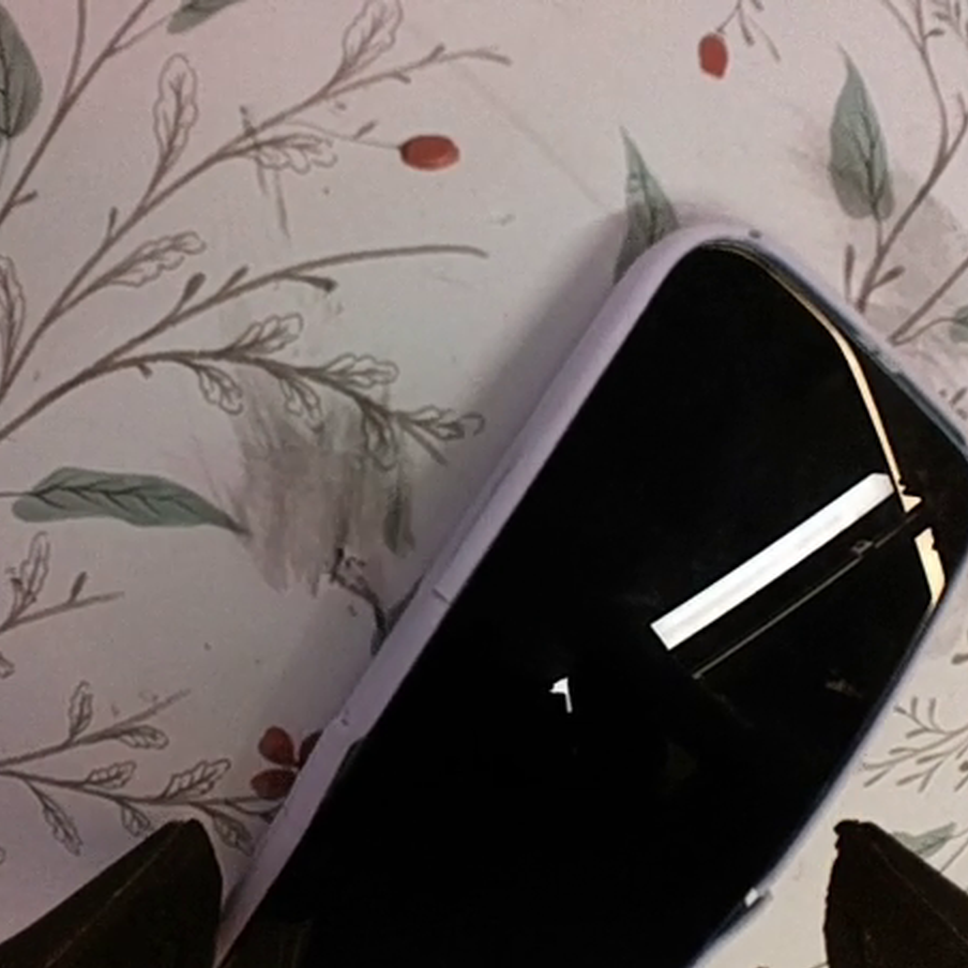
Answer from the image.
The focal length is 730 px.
Query: What's the left-right and up-down distance between where the gripper is pointing and the phone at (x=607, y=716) in inches? Answer in a sentence.
Result: Lining the jaws up with the phone requires a translation of 0.5 inches to the right and 0.6 inches up.
Query: Along the approach vector, what's the offset from the TCP to the phone in inches? Answer in a sentence.
Result: Looking down the gripper's axis, the fingertips are behind the phone by 0.7 inches.
